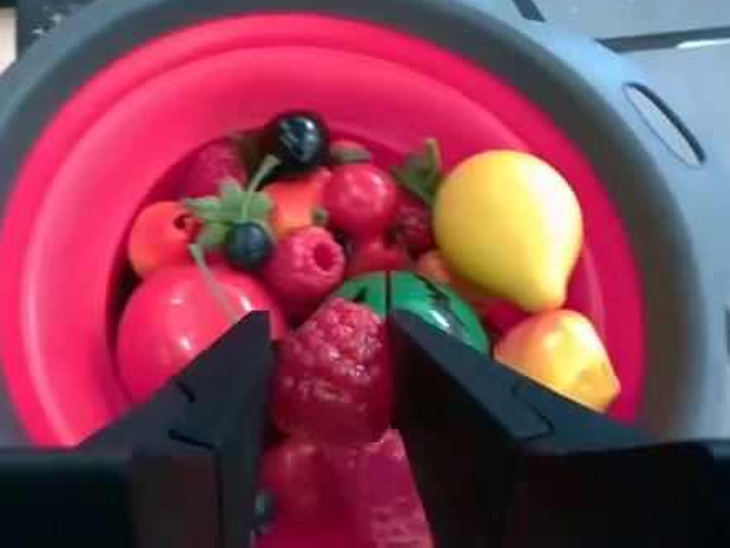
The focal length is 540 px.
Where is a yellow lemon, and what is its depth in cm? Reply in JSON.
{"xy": [509, 226], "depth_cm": 15.4}
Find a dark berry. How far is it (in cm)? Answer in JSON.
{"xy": [248, 240], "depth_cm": 16.6}
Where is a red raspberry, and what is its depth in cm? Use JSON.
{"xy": [332, 380], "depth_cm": 9.4}
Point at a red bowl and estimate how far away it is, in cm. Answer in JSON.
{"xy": [233, 70], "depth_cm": 19.3}
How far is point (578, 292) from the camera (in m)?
0.165
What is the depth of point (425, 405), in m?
0.085
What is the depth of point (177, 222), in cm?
18.0
